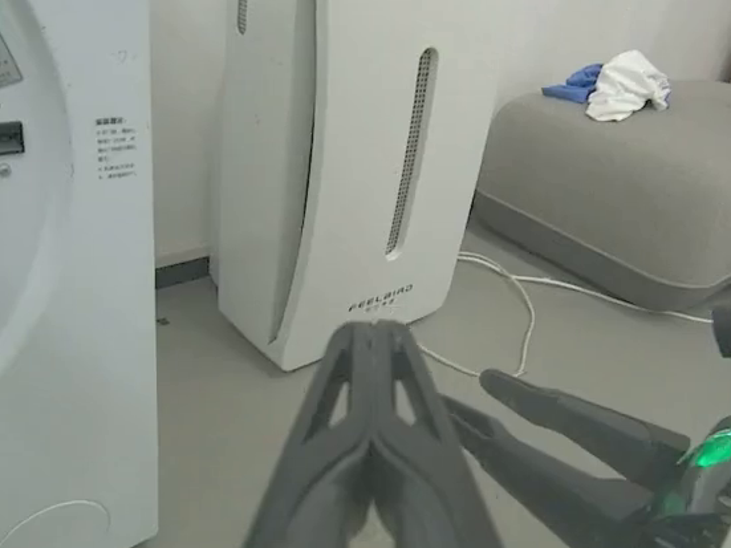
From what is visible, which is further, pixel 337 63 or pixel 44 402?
pixel 337 63

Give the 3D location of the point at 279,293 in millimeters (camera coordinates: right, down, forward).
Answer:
(-130, 30, 973)

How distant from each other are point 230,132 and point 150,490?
0.51 meters

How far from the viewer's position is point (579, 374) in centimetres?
112.8

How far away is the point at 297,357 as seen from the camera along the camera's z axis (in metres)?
1.02

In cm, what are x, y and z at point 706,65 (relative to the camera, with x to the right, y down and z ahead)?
(112.3, -69.0, 212.4)

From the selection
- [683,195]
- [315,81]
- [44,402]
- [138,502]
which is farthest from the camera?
[683,195]

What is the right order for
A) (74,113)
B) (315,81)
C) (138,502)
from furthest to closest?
(315,81) → (138,502) → (74,113)

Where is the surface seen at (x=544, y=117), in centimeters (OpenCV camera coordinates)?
(38.1, -33.5, 139.1)

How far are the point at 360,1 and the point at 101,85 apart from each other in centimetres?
40.6

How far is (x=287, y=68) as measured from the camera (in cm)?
81.0

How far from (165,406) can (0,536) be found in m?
0.37

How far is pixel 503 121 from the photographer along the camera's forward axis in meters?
1.46

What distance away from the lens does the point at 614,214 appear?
1.31 metres

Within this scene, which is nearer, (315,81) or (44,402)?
(44,402)

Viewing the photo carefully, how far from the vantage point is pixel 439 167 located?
998 mm

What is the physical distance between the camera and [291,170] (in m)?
0.88

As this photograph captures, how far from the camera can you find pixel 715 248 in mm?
1223

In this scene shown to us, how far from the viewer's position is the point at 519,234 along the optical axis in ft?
4.96

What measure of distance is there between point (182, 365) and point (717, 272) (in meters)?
1.02

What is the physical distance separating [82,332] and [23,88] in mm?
196

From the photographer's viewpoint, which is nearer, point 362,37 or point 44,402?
point 44,402

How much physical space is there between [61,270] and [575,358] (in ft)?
3.01
